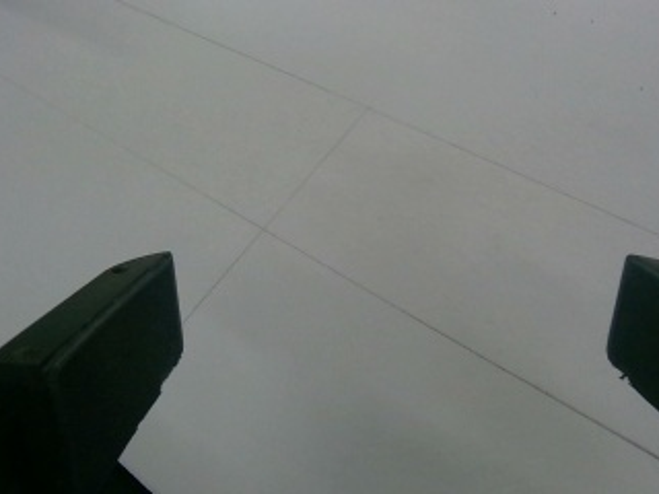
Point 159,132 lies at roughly 25 centimetres from the camera.
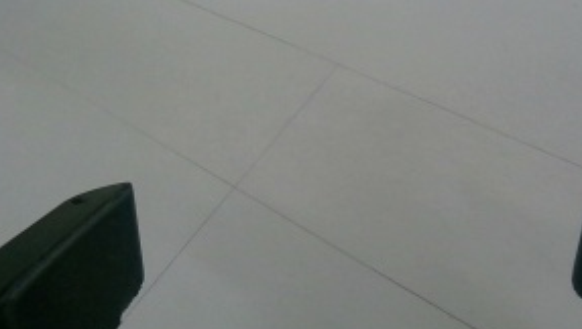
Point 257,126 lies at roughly 23 centimetres from the camera.
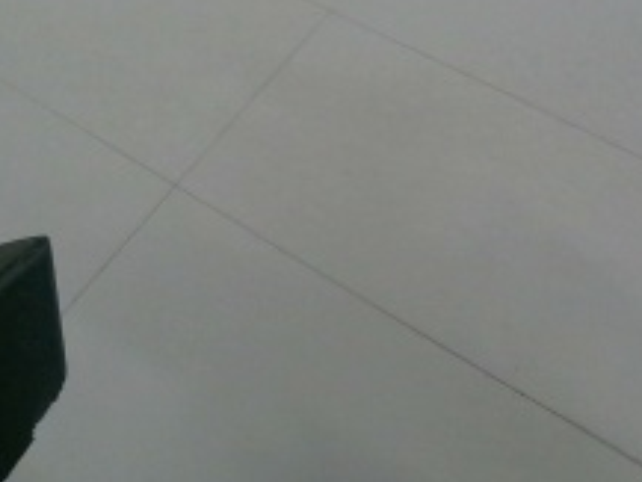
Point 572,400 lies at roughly 18 centimetres from the camera.
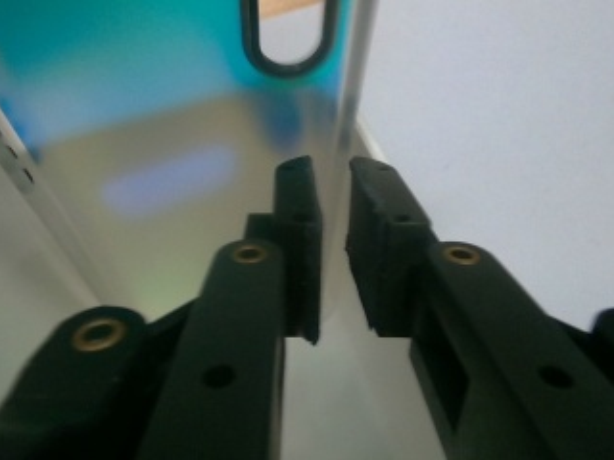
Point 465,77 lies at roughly 23 centimetres from the camera.
